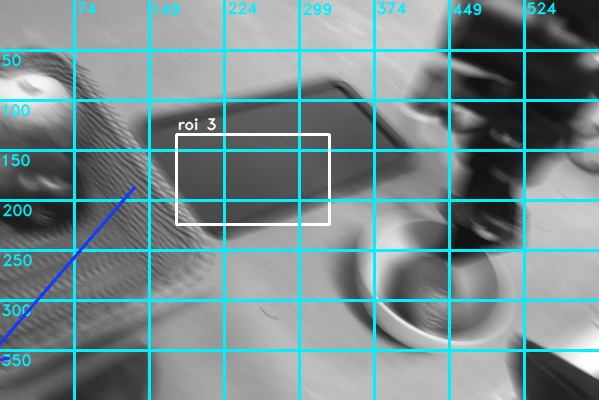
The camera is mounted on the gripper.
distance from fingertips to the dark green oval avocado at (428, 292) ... 27.3 centimeters
